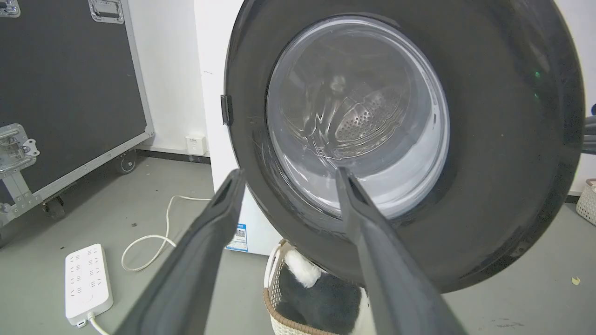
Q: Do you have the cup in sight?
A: no
Q: Report the depth value at the door @ 291,170. Use meters. Number only.
A: 0.53
Q: Give the pixel coordinates of the black wheeled case.
A: 70,69
Q: Need the farther of the spot at pixel 44,106 and the spot at pixel 305,265 from the camera.
A: spot at pixel 44,106
